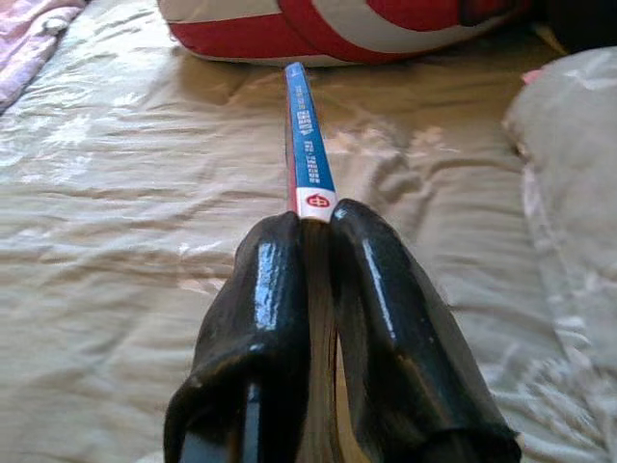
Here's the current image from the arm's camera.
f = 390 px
> Give a pixel on a thin colourful book, and its distance along the optical axis in inches.
(307, 145), 5 inches
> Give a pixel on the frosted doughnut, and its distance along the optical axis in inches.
This image doesn't seem to have a frosted doughnut in it.
